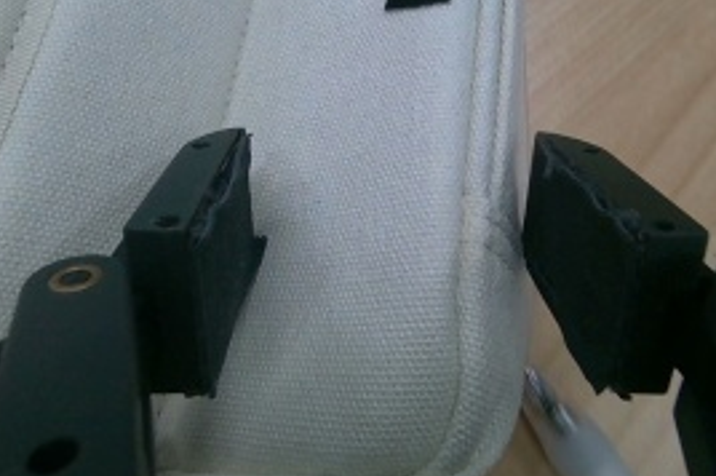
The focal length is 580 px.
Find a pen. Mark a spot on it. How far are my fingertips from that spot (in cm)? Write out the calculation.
Where the fingertips would meet: at (404, 197), depth ≈ 11.2 cm
Pen: at (589, 461), depth ≈ 10.7 cm
Forward = object depth − fingertip depth = 10.7 − 11.2 = -0.5 cm
Right of the fingertips ≈ 3.4 cm
Down from the fingertips ≈ 4.9 cm
Total distance = √(forward² + right² + down²) = √((-0.5)² + 3.4² + 4.9²) = 6.0 cm
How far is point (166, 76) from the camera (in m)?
0.130
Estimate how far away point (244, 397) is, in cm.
9.7
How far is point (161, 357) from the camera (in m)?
0.078
